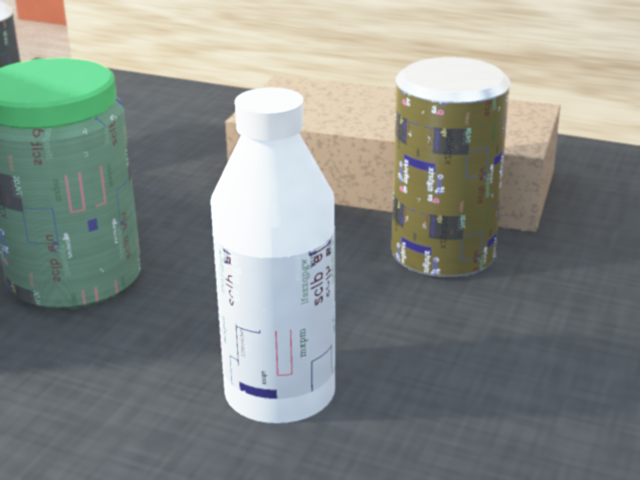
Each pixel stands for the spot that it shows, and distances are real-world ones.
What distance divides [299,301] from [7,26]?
1.080 feet

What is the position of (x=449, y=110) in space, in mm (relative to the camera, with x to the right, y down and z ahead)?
(72, -72, 566)

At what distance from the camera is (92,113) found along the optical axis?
1.806ft

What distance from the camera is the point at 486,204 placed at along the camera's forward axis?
1.978ft

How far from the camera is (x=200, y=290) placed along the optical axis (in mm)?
616

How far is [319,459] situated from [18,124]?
23.7 cm

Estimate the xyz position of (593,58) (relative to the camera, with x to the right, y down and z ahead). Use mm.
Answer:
(230, -153, 852)

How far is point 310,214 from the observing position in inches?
18.00

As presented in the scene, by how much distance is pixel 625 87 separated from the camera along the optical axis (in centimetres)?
85.2

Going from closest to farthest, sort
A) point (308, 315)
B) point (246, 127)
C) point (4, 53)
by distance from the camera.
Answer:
1. point (246, 127)
2. point (308, 315)
3. point (4, 53)

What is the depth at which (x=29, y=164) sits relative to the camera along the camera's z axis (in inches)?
21.51

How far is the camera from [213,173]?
0.760 metres

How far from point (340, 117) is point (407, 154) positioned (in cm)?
12.8

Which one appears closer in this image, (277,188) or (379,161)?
(277,188)

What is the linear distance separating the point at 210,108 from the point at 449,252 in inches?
13.29

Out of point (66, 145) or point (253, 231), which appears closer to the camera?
point (253, 231)

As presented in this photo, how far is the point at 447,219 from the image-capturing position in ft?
1.967

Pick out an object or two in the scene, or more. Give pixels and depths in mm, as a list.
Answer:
- can [448, 165]: 583 mm
- jar [65, 185]: 555 mm
